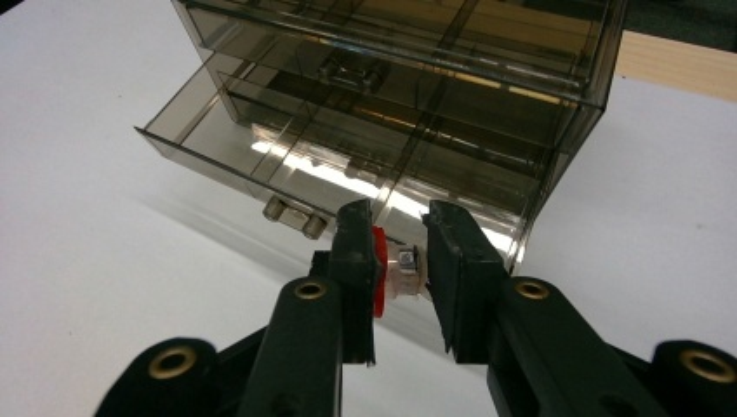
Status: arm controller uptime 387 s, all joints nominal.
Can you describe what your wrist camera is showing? Two black gripper fingers are around a small red and clear object, in front of a smoky transparent drawer unit with its bottom drawer pulled open on a white surface.
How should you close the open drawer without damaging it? Push its front gently and evenly.
Give me the range from the camera to the bottom drawer at 252,164. Tell me briefly. Close to 279 mm.
Compared with point 609,176, is point 468,318 closer to the camera? Reply YES or NO. YES
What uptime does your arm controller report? 387 s
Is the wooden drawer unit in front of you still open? It's open, but it's see-through plastic, not wood.
